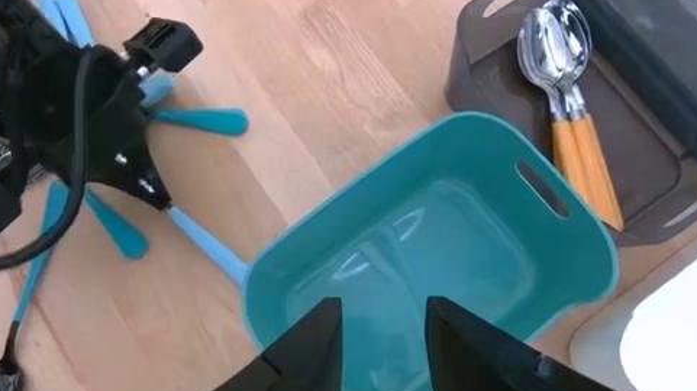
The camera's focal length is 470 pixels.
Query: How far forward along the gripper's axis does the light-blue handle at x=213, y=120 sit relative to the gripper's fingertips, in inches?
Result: That'd be 11 in.
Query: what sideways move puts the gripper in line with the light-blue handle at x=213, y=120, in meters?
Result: From here, 0.11 m to the left.
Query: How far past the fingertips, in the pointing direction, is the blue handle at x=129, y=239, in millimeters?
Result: Approx. 238 mm.
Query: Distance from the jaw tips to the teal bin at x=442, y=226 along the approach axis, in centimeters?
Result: Estimated 24 cm.
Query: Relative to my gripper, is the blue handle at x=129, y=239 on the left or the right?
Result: Left, judging by the image.
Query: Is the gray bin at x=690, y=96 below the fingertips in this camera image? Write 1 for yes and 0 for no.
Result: 0.
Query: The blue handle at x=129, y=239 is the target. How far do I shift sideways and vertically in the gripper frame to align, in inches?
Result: Move the gripper 7 in to the left and 3 in down.
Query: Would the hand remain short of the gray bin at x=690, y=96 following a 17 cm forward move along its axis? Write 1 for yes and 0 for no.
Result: 1
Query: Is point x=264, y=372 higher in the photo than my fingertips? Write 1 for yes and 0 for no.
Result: 0.
